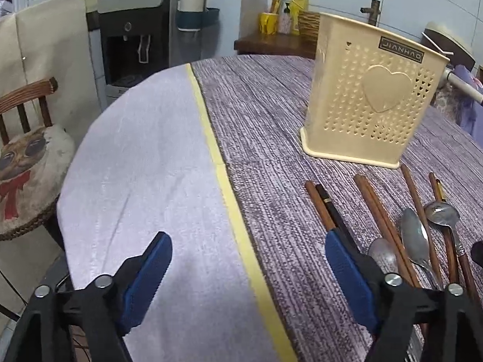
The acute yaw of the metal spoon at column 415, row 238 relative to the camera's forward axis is 17 deg.
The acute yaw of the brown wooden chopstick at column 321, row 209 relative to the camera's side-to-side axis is 79 deg.
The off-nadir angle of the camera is 46 deg.
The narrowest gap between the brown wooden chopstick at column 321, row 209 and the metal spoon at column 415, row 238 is 65 millimetres.
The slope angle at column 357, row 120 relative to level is 86 deg.
